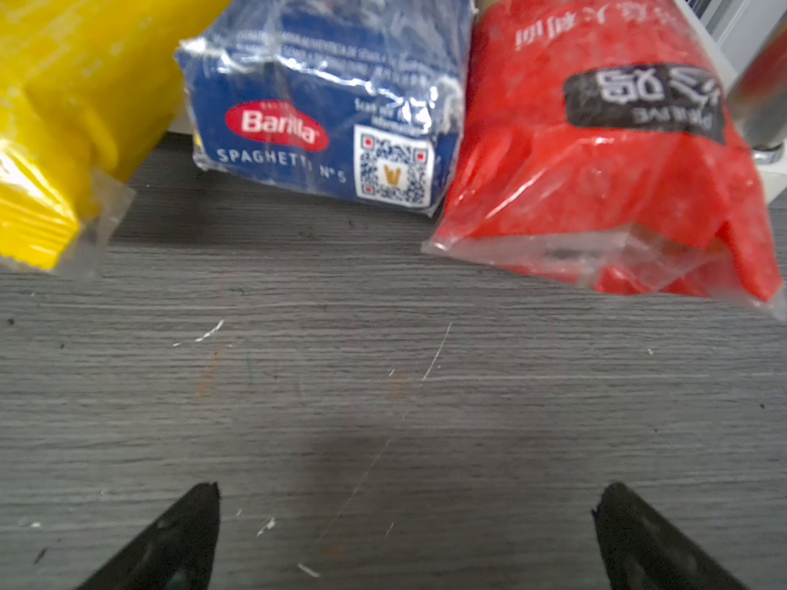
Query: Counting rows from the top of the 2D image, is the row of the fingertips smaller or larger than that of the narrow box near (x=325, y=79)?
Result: larger
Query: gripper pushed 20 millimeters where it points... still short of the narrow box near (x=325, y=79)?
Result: yes
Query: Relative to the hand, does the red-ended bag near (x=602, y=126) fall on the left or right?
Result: right
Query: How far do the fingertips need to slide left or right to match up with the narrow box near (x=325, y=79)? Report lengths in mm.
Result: left 18 millimeters
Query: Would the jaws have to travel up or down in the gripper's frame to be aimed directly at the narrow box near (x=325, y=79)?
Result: up
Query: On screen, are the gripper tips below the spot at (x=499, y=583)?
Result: no
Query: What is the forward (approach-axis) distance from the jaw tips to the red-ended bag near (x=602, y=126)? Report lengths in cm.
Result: about 2.2 centimeters
